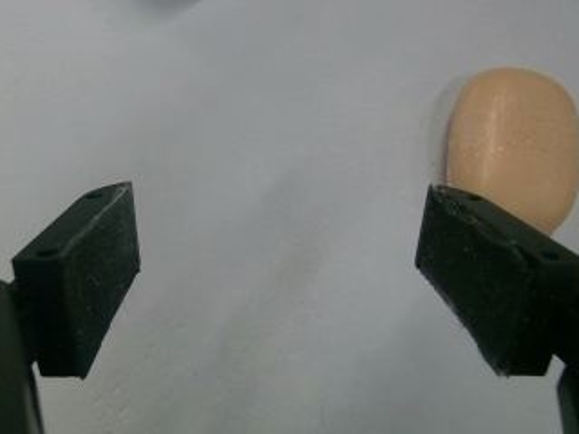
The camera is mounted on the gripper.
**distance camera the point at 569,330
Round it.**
8 centimetres

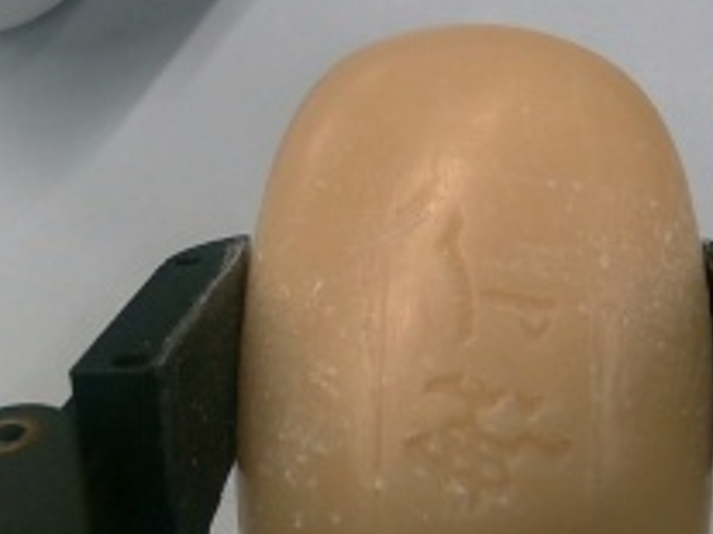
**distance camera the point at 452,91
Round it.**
9 centimetres

